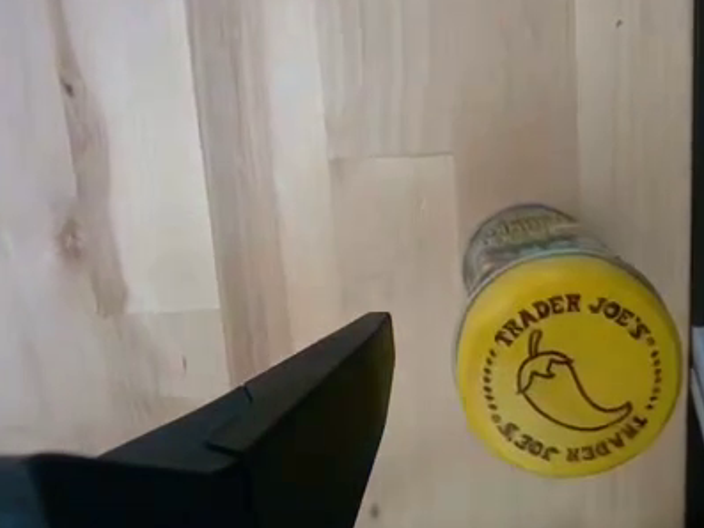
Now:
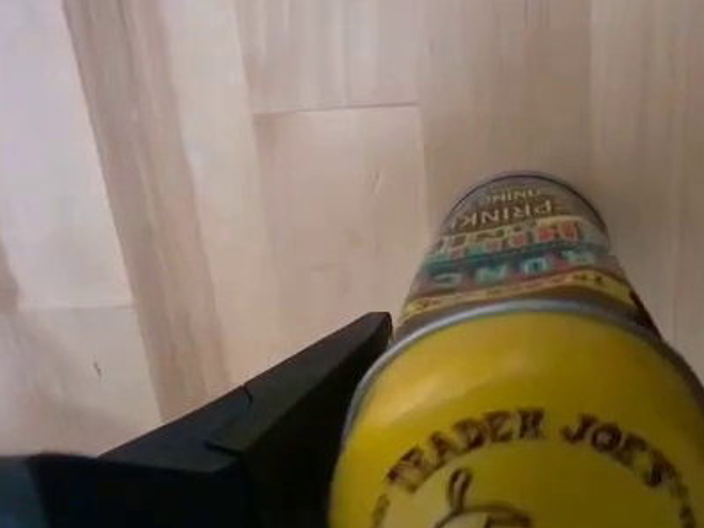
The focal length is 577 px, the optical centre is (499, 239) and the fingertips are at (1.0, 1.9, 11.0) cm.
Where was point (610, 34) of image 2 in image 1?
[590, 105]
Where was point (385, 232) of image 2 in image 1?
[424, 248]
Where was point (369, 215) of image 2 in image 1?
[413, 233]
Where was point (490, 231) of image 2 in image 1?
[518, 234]
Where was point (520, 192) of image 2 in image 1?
[532, 213]
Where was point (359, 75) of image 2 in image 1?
[410, 133]
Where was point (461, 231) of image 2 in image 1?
[498, 235]
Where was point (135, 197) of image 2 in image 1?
[231, 223]
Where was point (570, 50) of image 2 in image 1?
[562, 117]
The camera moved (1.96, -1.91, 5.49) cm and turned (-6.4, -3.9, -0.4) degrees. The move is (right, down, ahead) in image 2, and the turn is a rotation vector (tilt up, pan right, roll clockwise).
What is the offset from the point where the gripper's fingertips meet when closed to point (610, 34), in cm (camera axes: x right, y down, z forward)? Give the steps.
Same point in image 1: (590, 105)
Lens distortion: small
With the camera's turn undone = (590, 105) rotated by (6.4, 3.9, 0.4) degrees = (636, 33)
Disparity in x = 636 - 610 = 26 px
Pixels from centre = 636 - 499 = 137 px
Depth = (focal length · move right - pixels from centre · move ahead) / disparity = (577 · 1.96 - 137 · 5.49) / 26 = (1130.92 - 752.13) / 26 = 378.79 / 26 = 14.6 cm
Right of the camera = (x - centre x) · depth / focal length = (610 - 499) · 14.6 / 577 = 2.8 cm
Down from the camera = (y - centre y) · depth / focal length = (34 - 239) · 14.6 / 577 = -5.2 cm
From the fingertips = (right, down, depth) - fingertips = (2.8, -5.2, 14.6) - (1.0, 1.9, 11.0) = (1.8, -7.1, 3.6) cm
Is that point where the fingertips would close? no
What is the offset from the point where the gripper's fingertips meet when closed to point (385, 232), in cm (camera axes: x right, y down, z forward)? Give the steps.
Same point in image 1: (424, 248)
Lens distortion: small
With the camera's turn undone = (424, 248) rotated by (6.4, 3.9, 0.4) degrees = (464, 183)
Disparity in x = 464 - 385 = 79 px
Pixels from centre = 464 - 499 = -35 px
Depth = (focal length · move right - pixels from centre · move ahead) / disparity = (577 · 1.96 - (-35) · 5.49) / 79 = (1130.92 - (-192.15)) / 79 = 1323.07 / 79 = 16.7 cm
Right of the camera = (x - centre x) · depth / focal length = (385 - 499) · 16.7 / 577 = -3.3 cm
Down from the camera = (y - centre y) · depth / focal length = (232 - 239) · 16.7 / 577 = -0.2 cm
From the fingertips = (right, down, depth) - fingertips = (-3.3, -0.2, 16.7) - (1.0, 1.9, 11.0) = (-4.3, -2.1, 5.7) cm
Is that point where the fingertips would close? no
